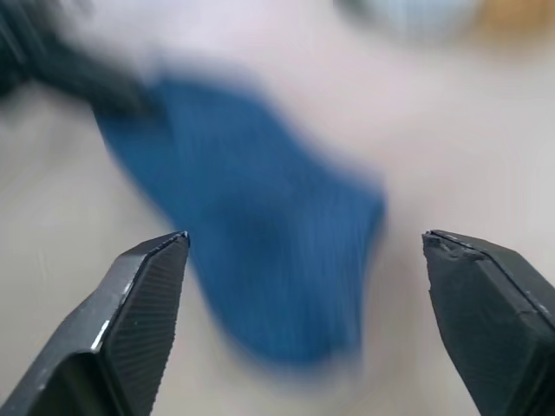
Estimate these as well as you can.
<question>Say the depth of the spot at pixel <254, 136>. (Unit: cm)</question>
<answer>19.2</answer>
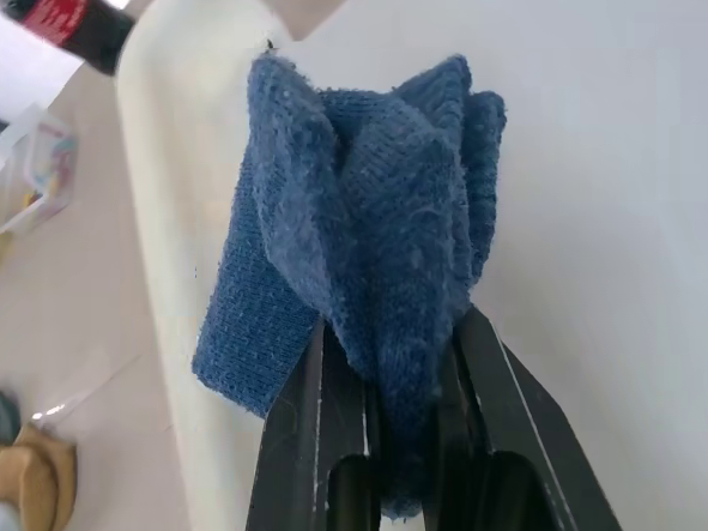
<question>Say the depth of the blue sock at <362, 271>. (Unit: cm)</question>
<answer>6.7</answer>
